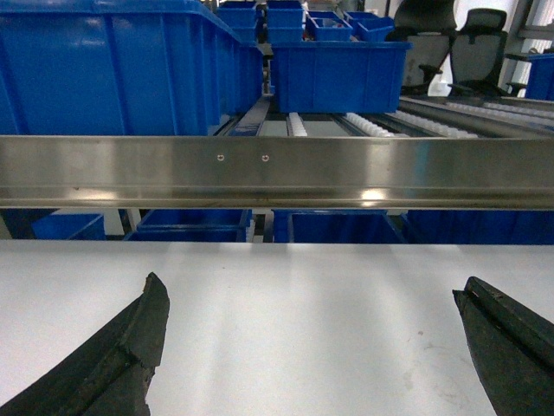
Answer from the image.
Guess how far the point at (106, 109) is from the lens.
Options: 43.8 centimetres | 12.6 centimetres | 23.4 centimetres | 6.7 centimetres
43.8 centimetres
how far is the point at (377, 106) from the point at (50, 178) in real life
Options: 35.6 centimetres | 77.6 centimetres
77.6 centimetres
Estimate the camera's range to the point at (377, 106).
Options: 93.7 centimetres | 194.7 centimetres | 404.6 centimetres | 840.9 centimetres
93.7 centimetres
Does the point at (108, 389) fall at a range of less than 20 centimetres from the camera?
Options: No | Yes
Yes
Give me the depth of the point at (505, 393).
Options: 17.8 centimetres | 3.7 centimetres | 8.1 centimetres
8.1 centimetres
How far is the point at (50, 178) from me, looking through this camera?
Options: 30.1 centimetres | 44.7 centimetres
44.7 centimetres
